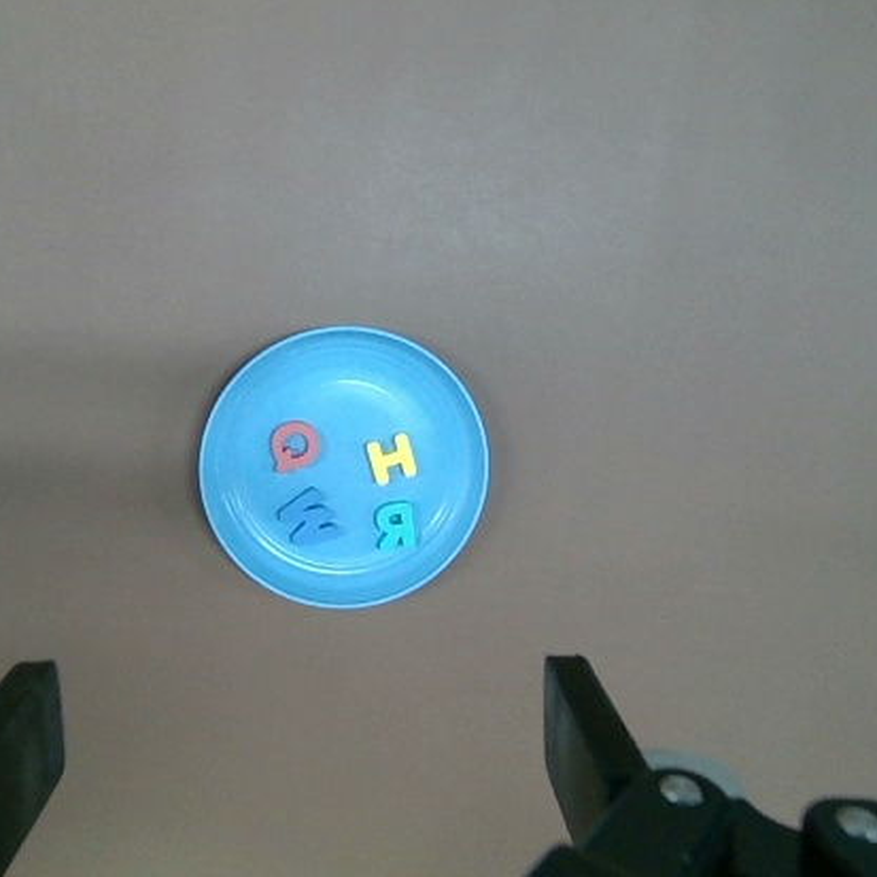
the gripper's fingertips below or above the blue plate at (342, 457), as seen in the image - below
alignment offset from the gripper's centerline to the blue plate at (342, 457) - right by 0.3 centimeters, then down by 4.8 centimeters
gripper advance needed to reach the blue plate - 40.8 centimeters
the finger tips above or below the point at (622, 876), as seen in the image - above
